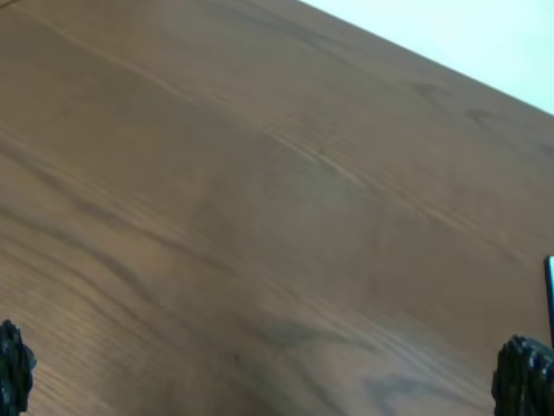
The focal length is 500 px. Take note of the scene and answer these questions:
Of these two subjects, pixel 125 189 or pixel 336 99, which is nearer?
pixel 125 189

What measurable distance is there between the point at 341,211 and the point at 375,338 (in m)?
0.141

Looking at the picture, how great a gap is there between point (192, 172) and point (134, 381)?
21.8cm

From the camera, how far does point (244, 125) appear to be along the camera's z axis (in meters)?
0.577

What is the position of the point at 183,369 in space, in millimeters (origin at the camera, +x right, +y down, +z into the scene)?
(-71, 122, 379)

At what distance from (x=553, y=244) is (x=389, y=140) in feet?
0.725

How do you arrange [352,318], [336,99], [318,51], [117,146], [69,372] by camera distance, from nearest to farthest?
[69,372] → [352,318] → [117,146] → [336,99] → [318,51]

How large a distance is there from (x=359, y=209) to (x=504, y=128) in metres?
0.315

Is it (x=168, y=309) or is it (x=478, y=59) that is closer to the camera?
(x=168, y=309)

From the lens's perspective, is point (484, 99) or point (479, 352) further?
point (484, 99)

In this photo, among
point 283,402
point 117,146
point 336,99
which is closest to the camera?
point 283,402

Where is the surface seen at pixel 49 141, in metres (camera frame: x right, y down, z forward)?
(-0.227, -0.066, 0.486)

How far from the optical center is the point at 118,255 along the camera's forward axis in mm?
426

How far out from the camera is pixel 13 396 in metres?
0.097

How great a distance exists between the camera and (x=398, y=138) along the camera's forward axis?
63.2cm

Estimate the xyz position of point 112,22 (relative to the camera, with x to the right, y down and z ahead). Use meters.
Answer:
(-0.219, -0.247, 0.645)

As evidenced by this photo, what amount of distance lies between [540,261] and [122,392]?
451 mm

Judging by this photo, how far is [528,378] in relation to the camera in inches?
3.52

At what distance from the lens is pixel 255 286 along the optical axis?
441mm

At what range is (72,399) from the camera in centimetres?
34.5

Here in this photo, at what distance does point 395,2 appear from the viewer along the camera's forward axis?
0.757 m

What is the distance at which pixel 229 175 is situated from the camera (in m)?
0.518

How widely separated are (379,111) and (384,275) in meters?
0.262
